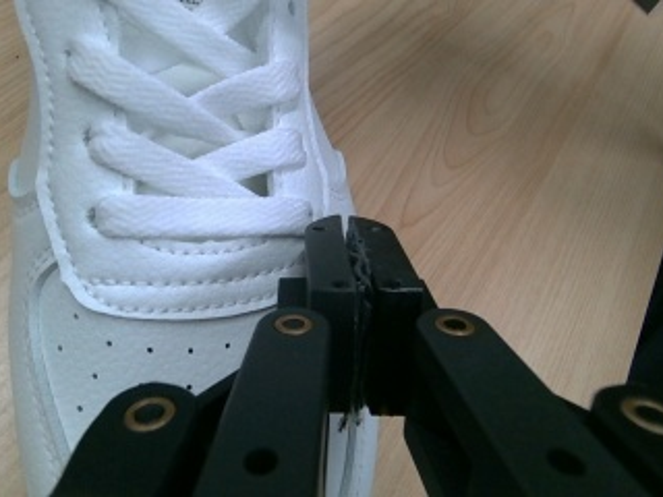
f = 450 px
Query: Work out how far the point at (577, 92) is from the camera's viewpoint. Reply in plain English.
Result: The depth is 290mm.
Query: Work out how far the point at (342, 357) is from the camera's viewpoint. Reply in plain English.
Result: The depth is 77mm.
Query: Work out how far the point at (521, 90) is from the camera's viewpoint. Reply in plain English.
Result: The depth is 269mm.
